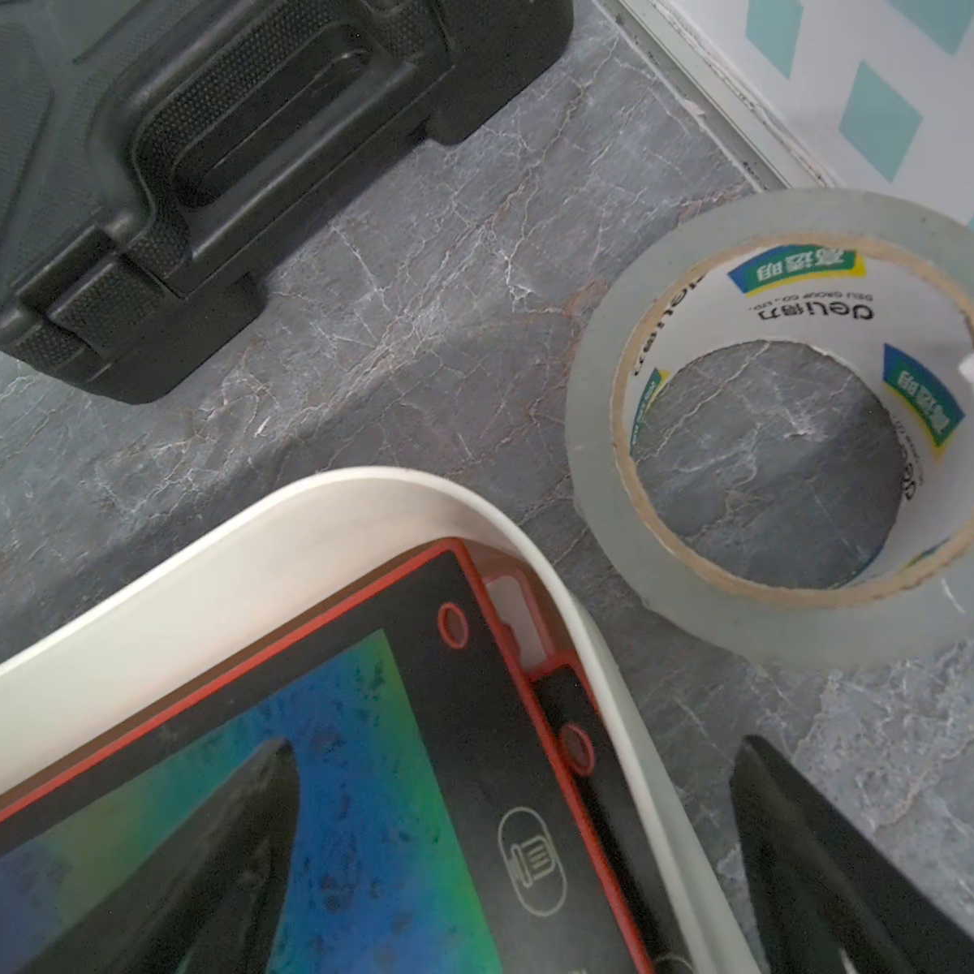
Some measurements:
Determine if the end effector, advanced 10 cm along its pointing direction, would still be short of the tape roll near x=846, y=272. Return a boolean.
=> false
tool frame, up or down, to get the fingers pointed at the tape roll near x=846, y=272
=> up
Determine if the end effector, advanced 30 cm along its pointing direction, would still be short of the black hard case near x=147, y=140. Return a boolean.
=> false
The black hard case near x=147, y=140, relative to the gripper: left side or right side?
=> left
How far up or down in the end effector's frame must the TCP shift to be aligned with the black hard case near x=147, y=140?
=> up by 10.0 cm
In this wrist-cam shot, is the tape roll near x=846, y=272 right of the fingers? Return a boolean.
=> true
